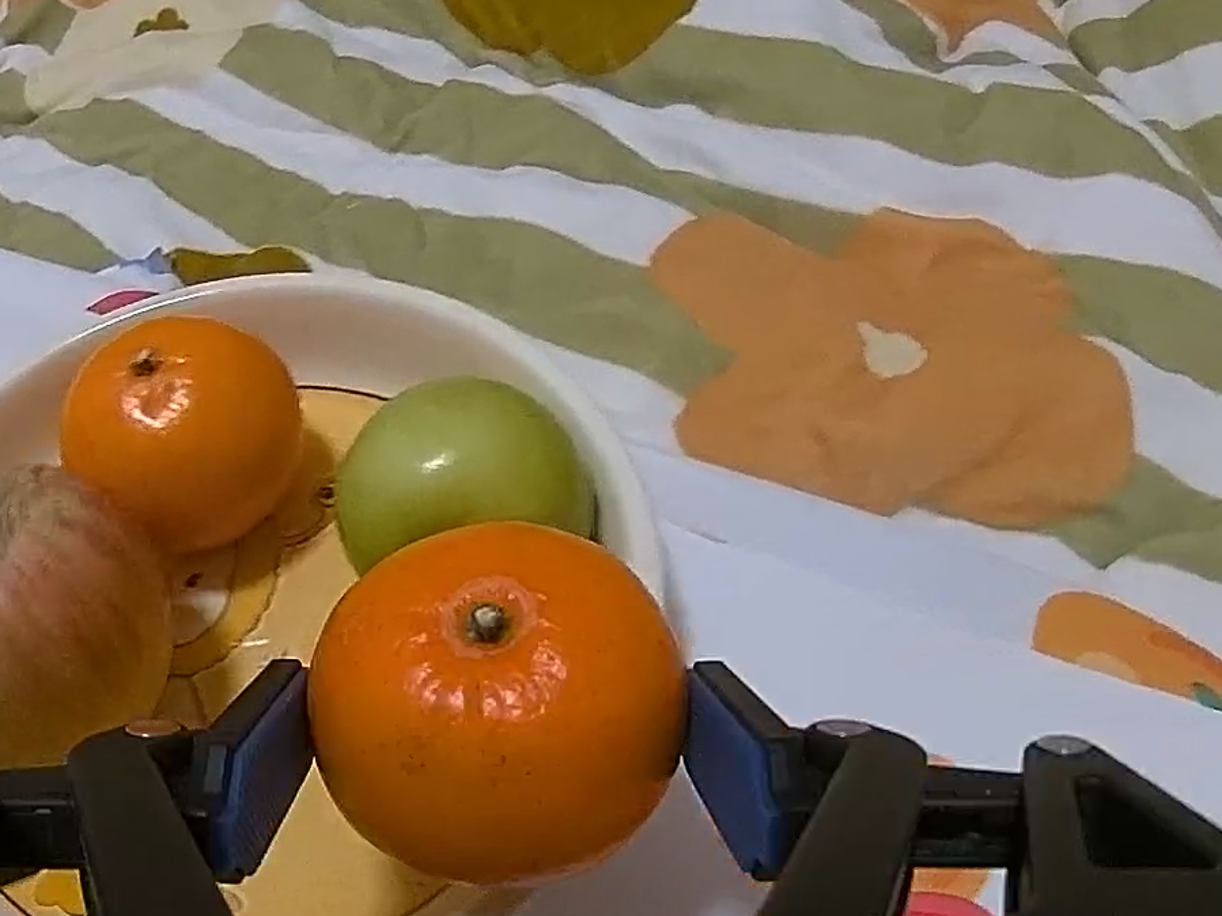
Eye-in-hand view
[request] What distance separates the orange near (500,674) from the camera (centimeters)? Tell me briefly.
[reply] Approximately 11.8 cm.
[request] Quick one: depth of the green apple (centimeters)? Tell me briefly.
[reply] The camera is 20.2 cm from the green apple.
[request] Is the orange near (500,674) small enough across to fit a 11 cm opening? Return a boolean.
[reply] True
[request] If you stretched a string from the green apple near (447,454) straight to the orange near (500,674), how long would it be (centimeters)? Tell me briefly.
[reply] Just about 8.8 cm.
